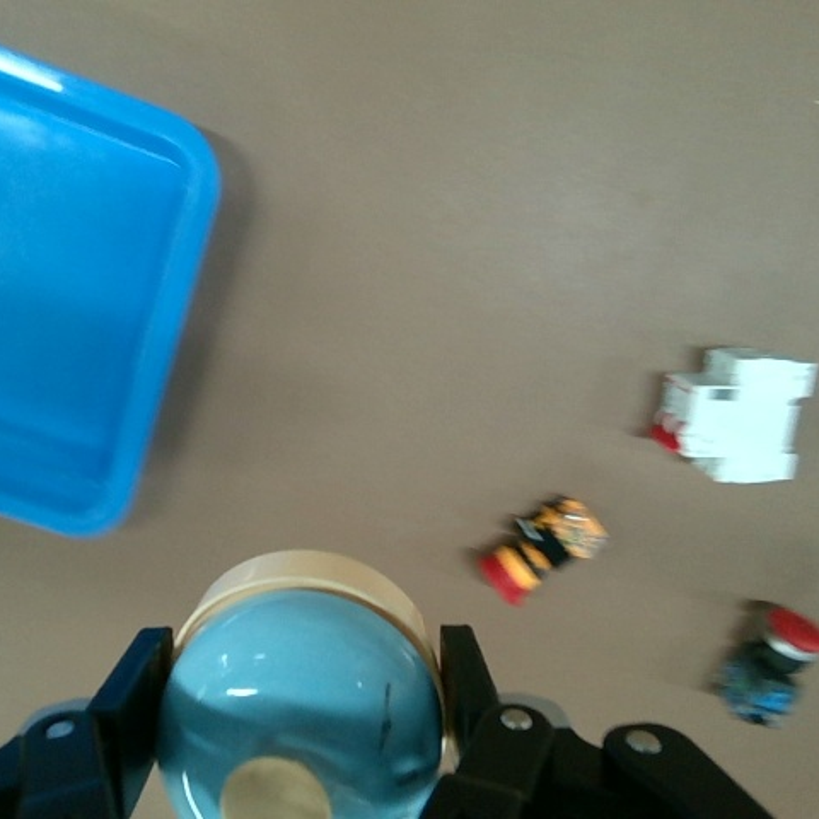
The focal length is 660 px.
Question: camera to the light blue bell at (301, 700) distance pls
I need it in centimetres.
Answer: approx. 12.1 centimetres

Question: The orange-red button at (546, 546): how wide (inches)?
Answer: approx. 1.5 inches

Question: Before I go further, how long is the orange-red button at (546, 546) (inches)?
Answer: approx. 3.1 inches

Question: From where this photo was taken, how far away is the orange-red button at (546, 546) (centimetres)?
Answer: approx. 42.1 centimetres

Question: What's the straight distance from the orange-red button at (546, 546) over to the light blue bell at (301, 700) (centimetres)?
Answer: approx. 33.1 centimetres

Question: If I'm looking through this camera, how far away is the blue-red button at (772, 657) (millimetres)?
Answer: approx. 441 millimetres

